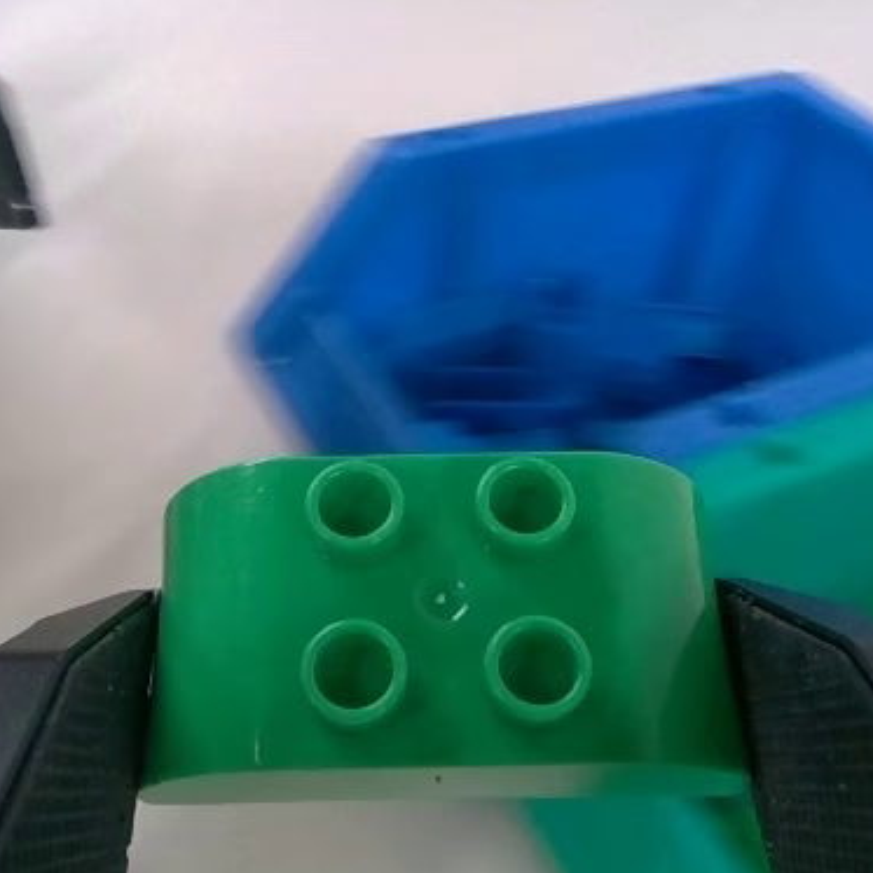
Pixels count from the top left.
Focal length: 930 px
The object referred to as the large green block near (441, 623) is roughly 5.7 centimetres long.
Width-wise, the large green block near (441, 623) comes in at 3.3 centimetres.
The z-distance from the camera to the large green block near (441, 623) is 8.9 centimetres.
